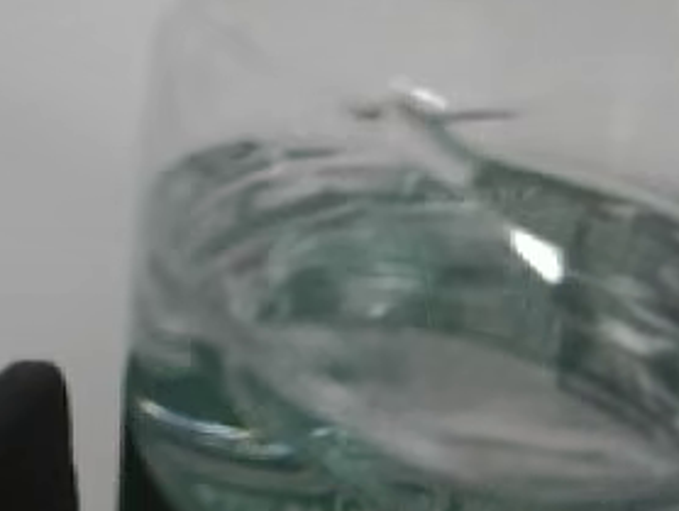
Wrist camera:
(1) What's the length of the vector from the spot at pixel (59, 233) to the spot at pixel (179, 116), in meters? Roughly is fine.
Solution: 0.07 meters.
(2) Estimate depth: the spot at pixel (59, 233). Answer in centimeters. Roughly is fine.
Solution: 27 centimeters.
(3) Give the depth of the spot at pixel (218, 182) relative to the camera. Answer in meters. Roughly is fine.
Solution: 0.29 meters.
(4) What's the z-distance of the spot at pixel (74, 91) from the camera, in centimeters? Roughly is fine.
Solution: 33 centimeters.
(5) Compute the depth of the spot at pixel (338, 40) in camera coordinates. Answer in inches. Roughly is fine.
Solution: 15 inches.
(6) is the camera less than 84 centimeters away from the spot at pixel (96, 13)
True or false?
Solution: True.
